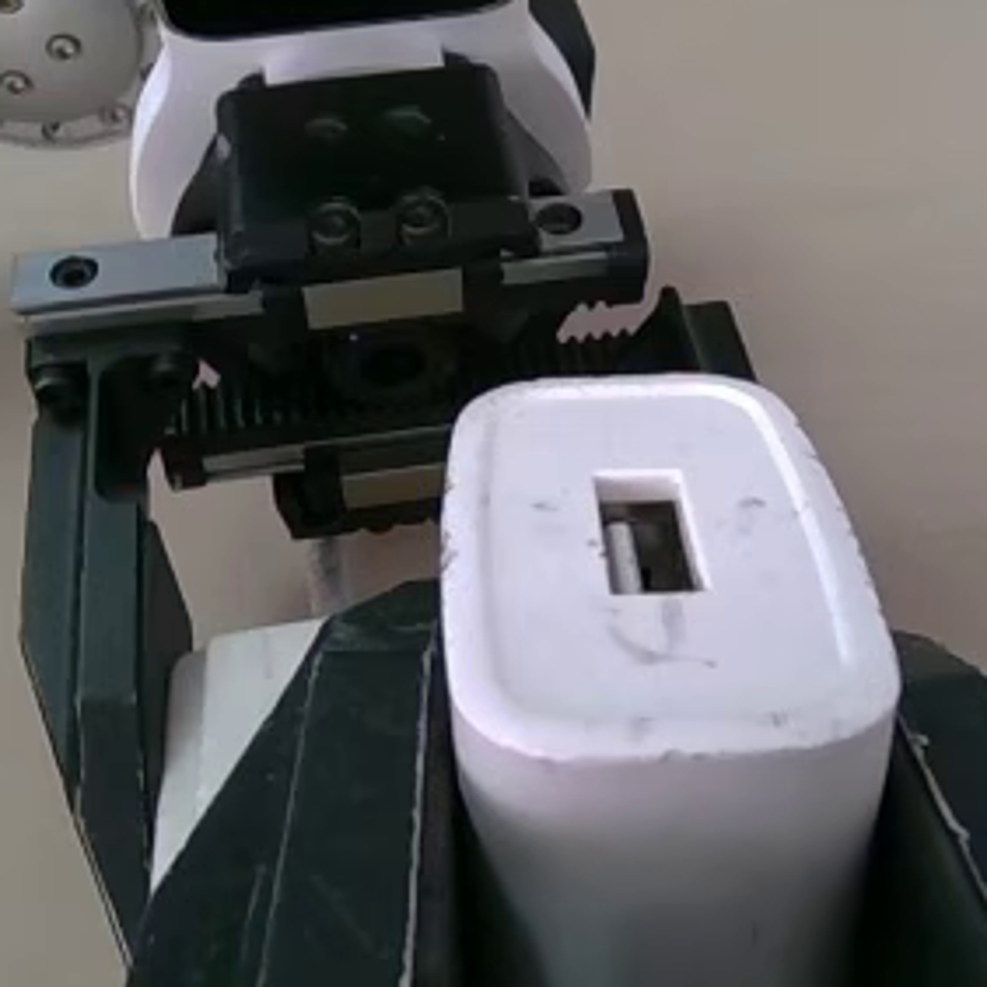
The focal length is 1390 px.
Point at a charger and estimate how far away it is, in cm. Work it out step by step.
Pixel: (652, 687)
Opposite edges: (474, 840), (869, 840)
Span in pixels = 869 - 474 = 395 px
Physical span: about 2.0 cm
Distance = focal length * physical span / span in pixels = 1390 * 2.0 / 395 = 7.0 cm
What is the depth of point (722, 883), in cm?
6.8
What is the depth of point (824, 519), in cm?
7.9
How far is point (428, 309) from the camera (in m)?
0.159
